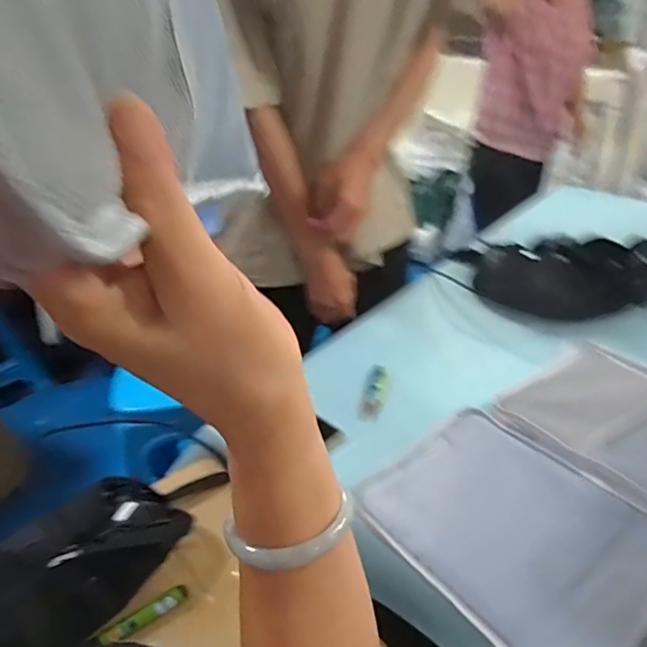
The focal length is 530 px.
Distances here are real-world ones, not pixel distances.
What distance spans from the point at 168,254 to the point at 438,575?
1.468 feet

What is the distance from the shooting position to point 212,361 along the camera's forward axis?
19.4 centimetres

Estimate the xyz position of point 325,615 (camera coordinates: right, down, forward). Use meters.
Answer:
(0.001, 0.158, 0.262)

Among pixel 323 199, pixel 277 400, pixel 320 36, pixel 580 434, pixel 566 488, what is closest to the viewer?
pixel 277 400

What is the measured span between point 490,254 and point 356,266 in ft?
0.928

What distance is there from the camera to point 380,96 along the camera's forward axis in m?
0.904

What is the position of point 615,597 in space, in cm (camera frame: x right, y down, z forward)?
(28.6, 26.8, 45.1)

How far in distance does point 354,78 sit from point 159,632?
2.601 ft

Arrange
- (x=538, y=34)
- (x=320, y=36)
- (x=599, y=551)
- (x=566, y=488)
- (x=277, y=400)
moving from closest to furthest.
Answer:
1. (x=277, y=400)
2. (x=599, y=551)
3. (x=566, y=488)
4. (x=320, y=36)
5. (x=538, y=34)

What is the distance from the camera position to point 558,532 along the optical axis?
0.513m

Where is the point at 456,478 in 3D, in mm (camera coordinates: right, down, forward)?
(156, 185, 583)

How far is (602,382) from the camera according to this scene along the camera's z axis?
690 mm

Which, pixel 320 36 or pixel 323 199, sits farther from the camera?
pixel 323 199

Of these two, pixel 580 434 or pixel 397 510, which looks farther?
pixel 580 434

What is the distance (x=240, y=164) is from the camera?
0.966 feet

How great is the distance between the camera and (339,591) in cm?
27.0

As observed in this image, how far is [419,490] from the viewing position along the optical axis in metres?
0.581

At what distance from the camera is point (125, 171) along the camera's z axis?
0.175 meters

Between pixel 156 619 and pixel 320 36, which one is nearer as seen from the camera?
pixel 156 619

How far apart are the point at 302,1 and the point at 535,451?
644mm

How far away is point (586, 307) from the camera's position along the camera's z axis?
36.42 inches

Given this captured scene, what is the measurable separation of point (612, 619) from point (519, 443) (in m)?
0.221

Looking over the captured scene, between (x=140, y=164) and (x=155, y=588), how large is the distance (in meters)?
0.539
